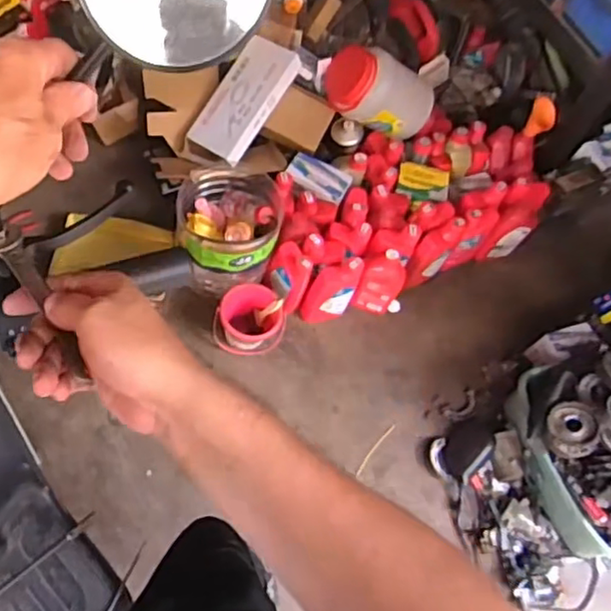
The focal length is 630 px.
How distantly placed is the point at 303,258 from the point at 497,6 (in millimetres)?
1527

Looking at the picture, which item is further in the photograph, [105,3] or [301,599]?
[105,3]

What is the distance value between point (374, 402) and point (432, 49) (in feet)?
3.617

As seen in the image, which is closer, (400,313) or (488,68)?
(400,313)

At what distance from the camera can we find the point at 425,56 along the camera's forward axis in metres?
2.059

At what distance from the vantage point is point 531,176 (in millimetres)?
1920

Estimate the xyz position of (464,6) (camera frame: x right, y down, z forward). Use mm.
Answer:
(472, -945, 2132)

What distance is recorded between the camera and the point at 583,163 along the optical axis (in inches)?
84.08

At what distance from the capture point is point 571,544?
162.5 cm

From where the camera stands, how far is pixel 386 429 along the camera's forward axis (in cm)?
168.5

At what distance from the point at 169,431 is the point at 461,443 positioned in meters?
1.405

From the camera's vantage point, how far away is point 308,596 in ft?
1.207

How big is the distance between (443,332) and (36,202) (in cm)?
128.0

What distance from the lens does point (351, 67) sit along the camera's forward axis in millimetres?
1714

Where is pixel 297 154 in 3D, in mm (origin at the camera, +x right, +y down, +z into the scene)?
(-43, -421, 1793)

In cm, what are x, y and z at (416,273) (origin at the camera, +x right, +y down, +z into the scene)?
(28.3, -8.6, 181.6)

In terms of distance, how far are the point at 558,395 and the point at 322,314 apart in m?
0.593

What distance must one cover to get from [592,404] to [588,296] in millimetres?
519

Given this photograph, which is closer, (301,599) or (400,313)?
(301,599)

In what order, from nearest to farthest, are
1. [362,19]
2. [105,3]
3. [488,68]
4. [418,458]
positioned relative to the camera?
[105,3] → [418,458] → [362,19] → [488,68]

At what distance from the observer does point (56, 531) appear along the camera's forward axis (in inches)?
42.18

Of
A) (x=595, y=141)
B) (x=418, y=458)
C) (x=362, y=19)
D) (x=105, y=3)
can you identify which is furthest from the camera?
(x=595, y=141)

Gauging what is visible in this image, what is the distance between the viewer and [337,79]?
5.760ft
